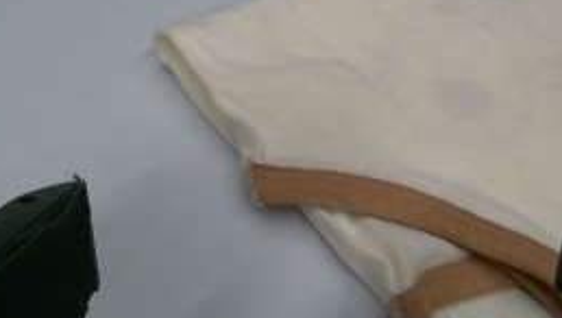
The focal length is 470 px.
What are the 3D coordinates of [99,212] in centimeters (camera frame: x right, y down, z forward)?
(-5.3, 1.6, 13.7)

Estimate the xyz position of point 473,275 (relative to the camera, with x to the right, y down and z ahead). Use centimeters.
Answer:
(5.8, 3.5, 13.9)

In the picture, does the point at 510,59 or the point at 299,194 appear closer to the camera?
the point at 299,194

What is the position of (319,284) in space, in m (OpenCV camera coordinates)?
(0.011, 0.036, 0.133)

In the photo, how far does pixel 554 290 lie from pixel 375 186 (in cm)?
6.2

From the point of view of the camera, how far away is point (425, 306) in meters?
0.130

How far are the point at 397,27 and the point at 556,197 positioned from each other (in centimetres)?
9.0

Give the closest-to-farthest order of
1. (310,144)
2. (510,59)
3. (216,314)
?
(216,314), (310,144), (510,59)

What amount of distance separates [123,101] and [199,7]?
0.053 metres

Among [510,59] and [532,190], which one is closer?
[532,190]

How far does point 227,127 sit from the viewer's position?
0.159 meters

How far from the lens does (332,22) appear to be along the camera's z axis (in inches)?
7.55

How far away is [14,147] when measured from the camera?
145 mm

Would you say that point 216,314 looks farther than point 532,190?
No

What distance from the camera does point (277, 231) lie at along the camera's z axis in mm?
140

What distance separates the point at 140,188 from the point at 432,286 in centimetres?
9.1

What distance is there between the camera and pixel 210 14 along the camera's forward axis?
18.5cm

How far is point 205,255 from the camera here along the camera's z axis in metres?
0.134

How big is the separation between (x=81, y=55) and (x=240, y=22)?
5.8 cm

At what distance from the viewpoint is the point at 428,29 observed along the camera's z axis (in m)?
0.198

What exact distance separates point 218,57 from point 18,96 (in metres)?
0.067

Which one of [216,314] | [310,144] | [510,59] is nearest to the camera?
[216,314]

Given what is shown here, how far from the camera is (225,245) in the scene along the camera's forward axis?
136 mm
